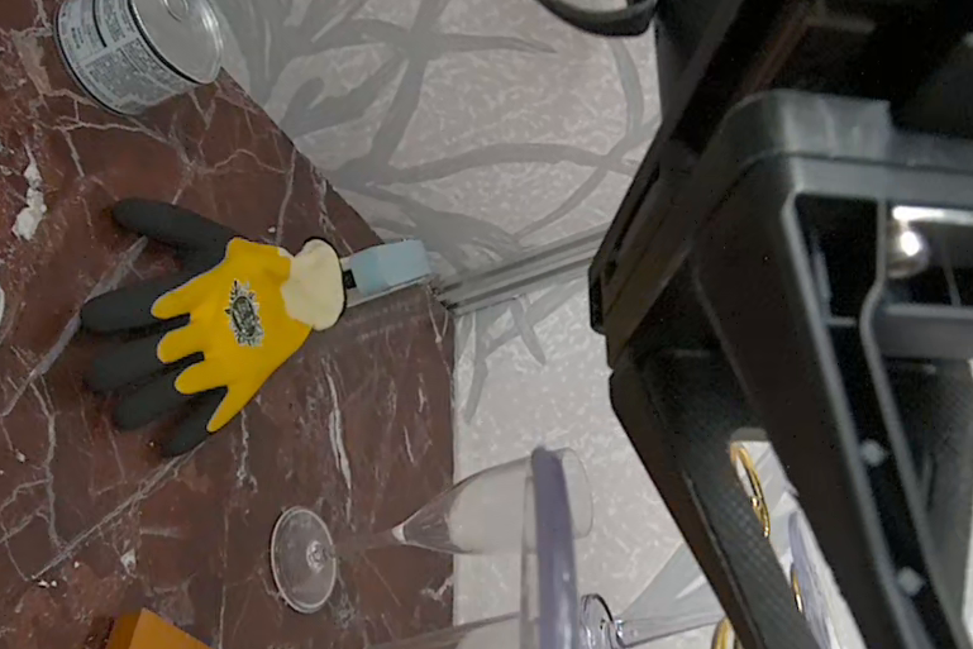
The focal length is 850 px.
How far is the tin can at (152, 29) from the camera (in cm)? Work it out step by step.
Physical size ≈ 9.2 cm
Edge pixels: (71, 70), (207, 2)
Size in the image = sqrt((207 - 71)^2 + (70 - 2)^2) = 152 px
Distance from the camera = focal length * physical size / size in the image = 850 * 9.2 / 152 = 51.4 cm
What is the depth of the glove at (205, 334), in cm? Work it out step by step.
Physical size ≈ 14.9 cm
Edge pixels: (176, 457), (230, 231)
Size in the image = sqrt((230 - 176)^2 + (457 - 231)^2) = 232 px
Distance from the camera = focal length * physical size / size in the image = 850 * 14.9 / 232 = 54.6 cm
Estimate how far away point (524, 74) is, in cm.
77.0
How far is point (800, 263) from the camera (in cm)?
10.6
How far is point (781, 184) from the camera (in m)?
0.11
